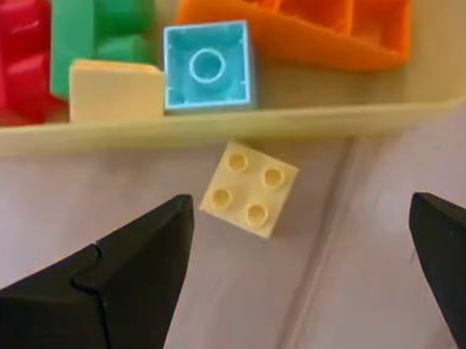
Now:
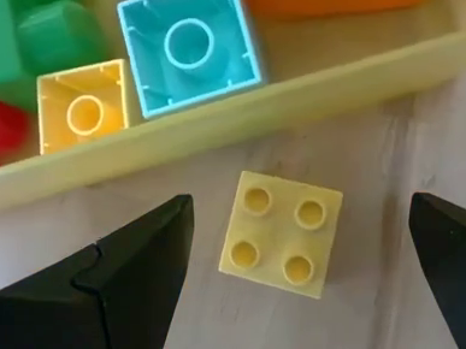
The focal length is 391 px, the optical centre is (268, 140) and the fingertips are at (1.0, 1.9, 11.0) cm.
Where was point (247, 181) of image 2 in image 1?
[231, 148]
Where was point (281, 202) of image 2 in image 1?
[253, 166]
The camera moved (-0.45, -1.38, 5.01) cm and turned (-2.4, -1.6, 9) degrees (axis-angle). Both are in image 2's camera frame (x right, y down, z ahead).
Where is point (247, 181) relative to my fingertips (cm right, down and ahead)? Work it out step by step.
Same point in image 1: (231, 148)
Lens distortion: small
Without the rotation = (231, 148) rotated by (2.4, 1.6, -9) degrees = (242, 137)
Parallax in y = 137 - 181 = -44 px
Pixels from centre = 137 - 140 = -3 px
Depth = (focal length · move down - pixels from centre · move ahead) / parallax = (391 · (-1.38) - (-3) · 5.01) / (-44) = (-539.58 - (-15.03)) / (-44) = -524.55 / (-44) = 11.9 cm
Right of the camera = (x - centre x) · depth / focal length = (247 - 268) · 11.9 / 391 = -0.6 cm
Down from the camera = (y - centre y) · depth / focal length = (181 - 140) · 11.9 / 391 = 1.2 cm
From the fingertips = (right, down, depth) - fingertips = (-0.6, 1.2, 11.9) - (1.0, 1.9, 11.0) = (-1.6, -0.7, 0.9) cm
Would the fingertips close on that exact spot? maybe
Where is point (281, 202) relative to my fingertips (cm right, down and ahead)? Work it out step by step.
Same point in image 1: (253, 166)
Lens distortion: small
Without the rotation = (253, 166) rotated by (2.4, 1.6, -9) degrees = (267, 151)
Parallax in y = 151 - 202 = -51 px
Pixels from centre = 151 - 140 = 11 px
Depth = (focal length · move down - pixels from centre · move ahead) / parallax = (391 · (-1.38) - 11 · 5.01) / (-51) = (-539.58 - 55.11) / (-51) = -594.69 / (-51) = 11.7 cm
Right of the camera = (x - centre x) · depth / focal length = (281 - 268) · 11.7 / 391 = 0.4 cm
Down from the camera = (y - centre y) · depth / focal length = (202 - 140) · 11.7 / 391 = 1.9 cm
From the fingertips = (right, down, depth) - fingertips = (0.4, 1.9, 11.7) - (1.0, 1.9, 11.0) = (-0.6, 0.0, 0.7) cm
Would the fingertips close on that exact spot? maybe
